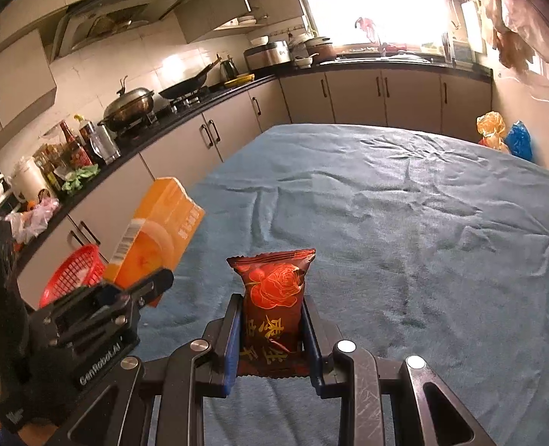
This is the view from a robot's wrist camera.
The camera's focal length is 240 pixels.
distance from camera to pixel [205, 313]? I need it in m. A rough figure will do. 0.20 m
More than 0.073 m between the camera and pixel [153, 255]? Yes
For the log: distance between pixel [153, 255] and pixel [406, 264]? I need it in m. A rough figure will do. 0.22 m
